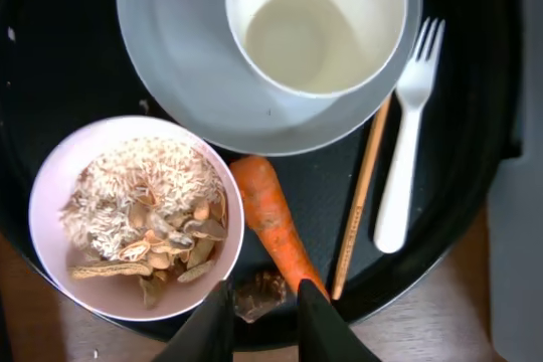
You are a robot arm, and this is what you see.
Aligning the TCP with the cream cup requires a shift to the right.
The gripper is lined up with the grey plate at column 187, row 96 once it moves 5 cm to the left and 3 cm up.
Measured left/right from the fingertips, the white-pink bowl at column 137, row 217 sits 8 cm to the left.
The orange carrot lies roughly 12 cm from the fingertips.
To center on the fork, the arm must translate right.
The white-pink bowl has a depth from the camera of 20 cm.
The camera sees the cream cup at a depth of 22 cm.
